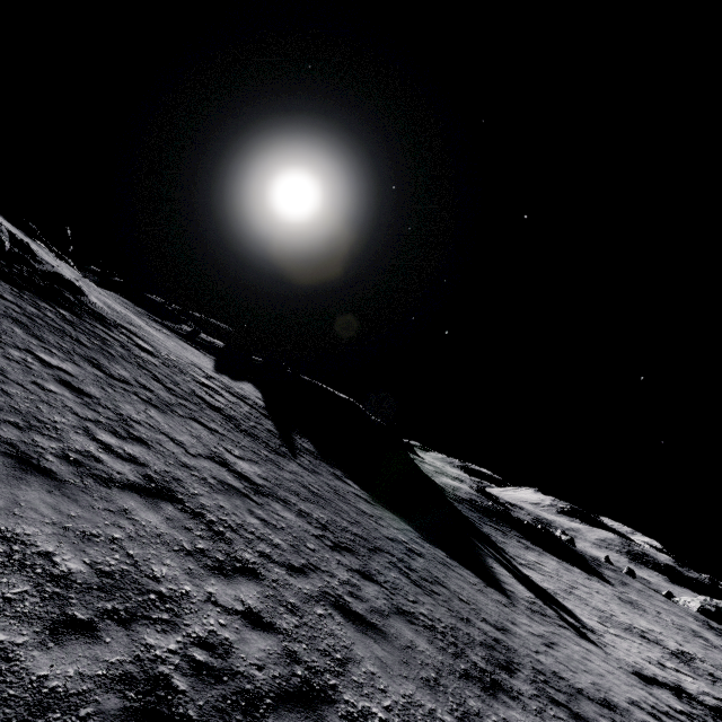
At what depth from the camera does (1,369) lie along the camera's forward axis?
24.7ft

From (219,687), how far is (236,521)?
12.1 feet

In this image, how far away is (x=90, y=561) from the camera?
4.43m

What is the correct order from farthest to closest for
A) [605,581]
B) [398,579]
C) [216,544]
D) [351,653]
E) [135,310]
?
[605,581]
[135,310]
[398,579]
[216,544]
[351,653]

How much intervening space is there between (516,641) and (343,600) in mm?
6967

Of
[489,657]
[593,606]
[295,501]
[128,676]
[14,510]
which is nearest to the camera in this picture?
[128,676]

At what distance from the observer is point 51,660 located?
3.21m

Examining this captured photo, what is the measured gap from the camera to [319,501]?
1195 centimetres

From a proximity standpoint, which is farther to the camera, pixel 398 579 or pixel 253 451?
pixel 253 451

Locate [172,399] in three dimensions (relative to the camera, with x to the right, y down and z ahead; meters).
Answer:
(-6.63, 1.37, 12.66)

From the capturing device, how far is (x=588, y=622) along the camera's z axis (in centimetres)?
1836

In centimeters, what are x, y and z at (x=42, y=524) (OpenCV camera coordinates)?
(-398, 204, 451)

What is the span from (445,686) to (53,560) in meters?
6.48

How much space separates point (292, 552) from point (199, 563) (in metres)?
2.52

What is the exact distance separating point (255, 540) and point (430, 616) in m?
4.82

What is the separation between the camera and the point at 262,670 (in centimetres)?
442

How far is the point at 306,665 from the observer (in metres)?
4.93

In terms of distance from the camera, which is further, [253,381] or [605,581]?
[605,581]

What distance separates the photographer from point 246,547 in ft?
22.2

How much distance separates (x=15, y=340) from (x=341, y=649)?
35.2 ft

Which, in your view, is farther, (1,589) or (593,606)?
(593,606)

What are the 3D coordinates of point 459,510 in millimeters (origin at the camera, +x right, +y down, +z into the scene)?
(9570, 14492, 35000)

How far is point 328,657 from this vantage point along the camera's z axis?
533cm
